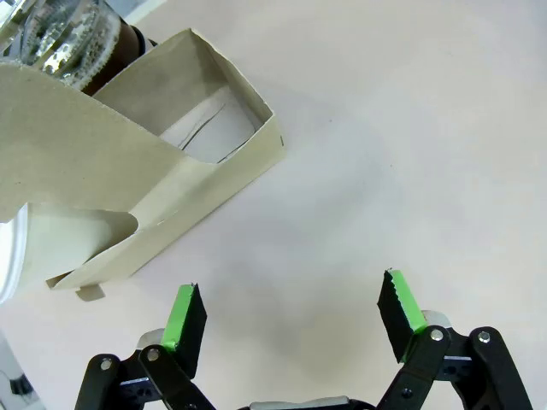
What distance separates the carrier at (205,184) from the camera, in meters? Format: JSON
=> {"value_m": 0.192}
Judging from the image, how far is the carrier at (205,184) from the spot at pixel (345,93), in meters? Format: JSON
=> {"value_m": 0.137}
Farther one, the spot at pixel (265,140) or the spot at pixel (350,214)? Format: JSON
=> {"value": "spot at pixel (350,214)"}
